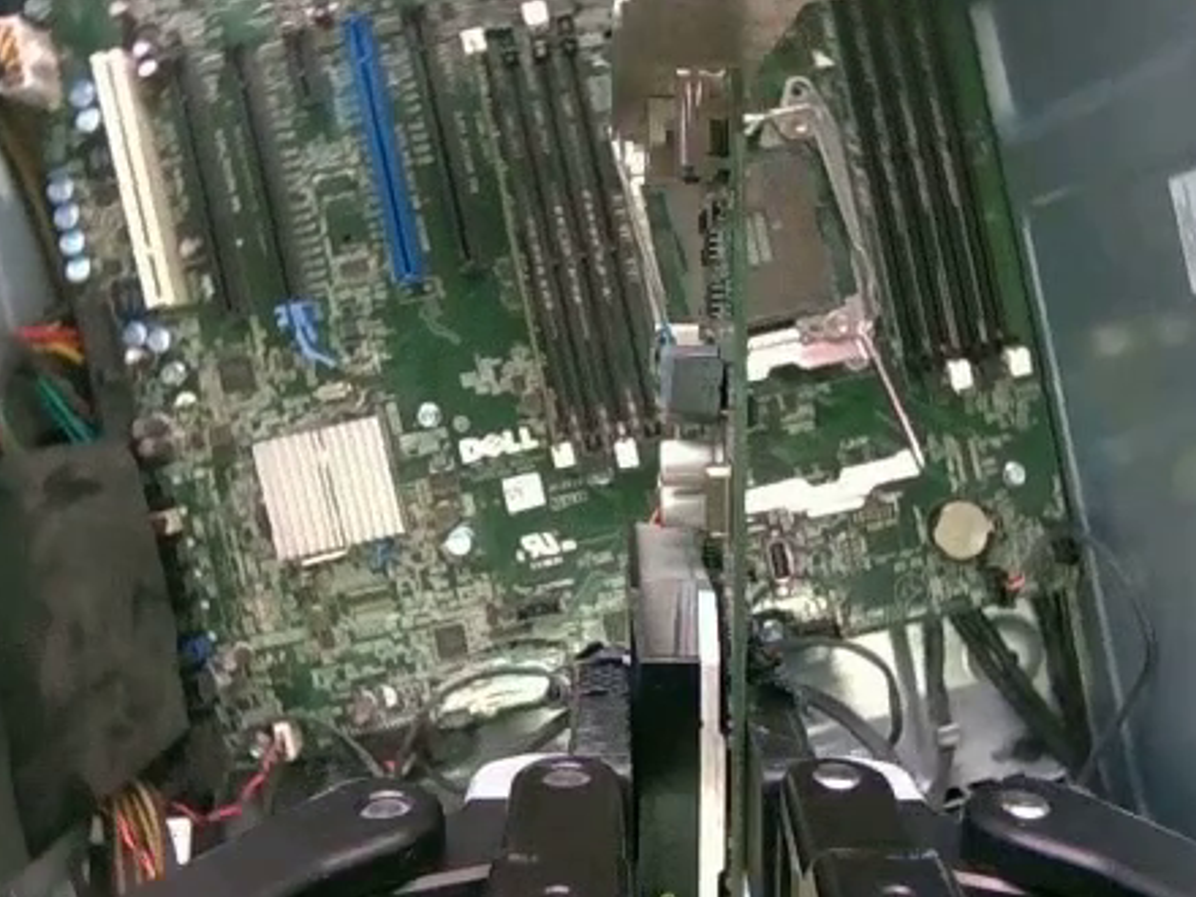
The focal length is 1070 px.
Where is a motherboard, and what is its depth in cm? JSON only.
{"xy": [381, 265], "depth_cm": 36.7}
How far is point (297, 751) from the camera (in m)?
0.368
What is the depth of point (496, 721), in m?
0.372
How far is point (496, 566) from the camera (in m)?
0.370
